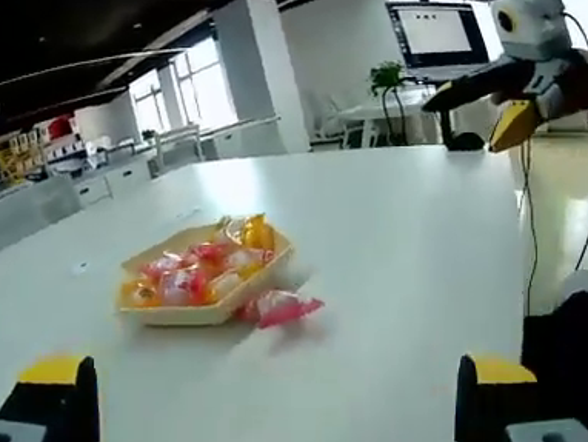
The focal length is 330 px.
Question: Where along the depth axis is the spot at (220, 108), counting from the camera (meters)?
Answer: Roughly 4.868 m from the viewpoint.

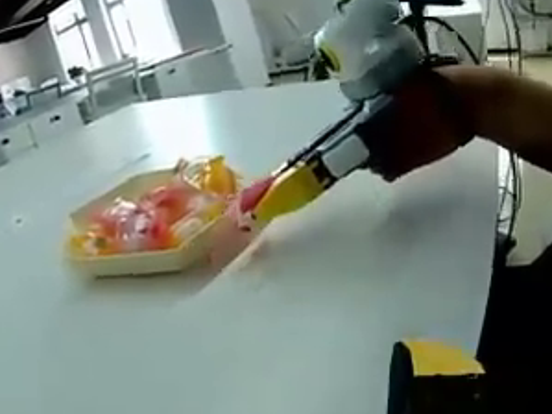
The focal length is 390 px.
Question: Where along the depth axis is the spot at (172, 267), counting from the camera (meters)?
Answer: Roughly 0.314 m from the viewpoint.

